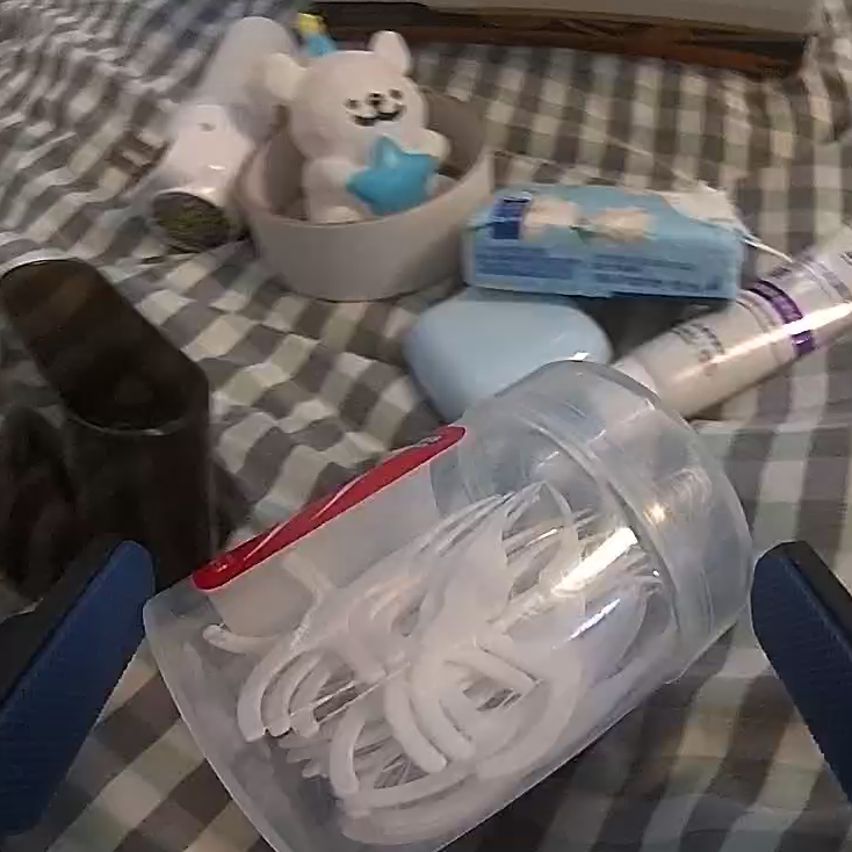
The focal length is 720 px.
(1) If objects are stored in an array ordered by image column, with index 0 at the left, which gets index 0: the light blue tissue pack or the white handheld fan?
Options: the light blue tissue pack | the white handheld fan
Solution: the white handheld fan
(2) With x counting up from the image's left edge, would assigning the light blue tissue pack's x to the white handheld fan by mistake give an x that is too large or too small?
Options: too small | too large
Solution: too large
